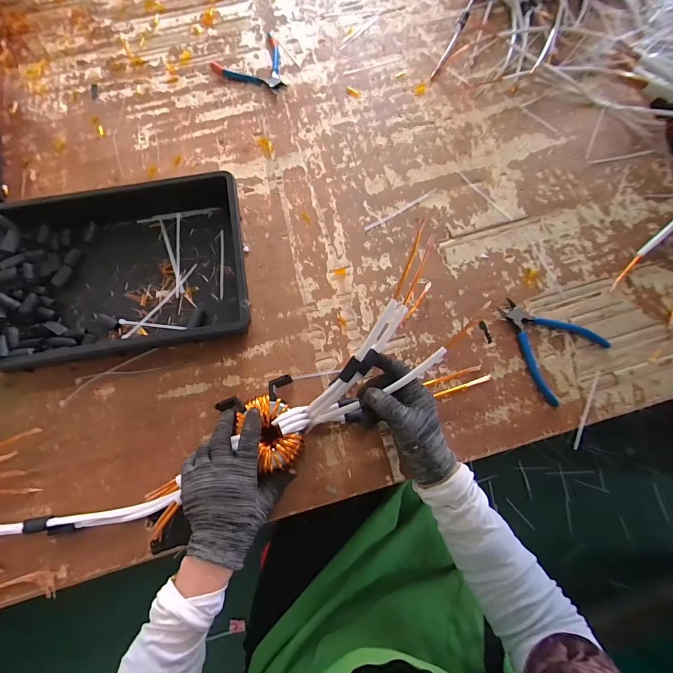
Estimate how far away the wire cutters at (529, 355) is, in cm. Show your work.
Opposite edges: (507, 298), (556, 407)
Actual size ~ 16.3 cm
Apparent size = sqrt((556 - 507)**2 + (407 - 298)**2) = 120 px
Focal length ~ 350 px
Depth = focal length * actual size / apparent size = 350 * 16.3 / 120 = 47.5 cm
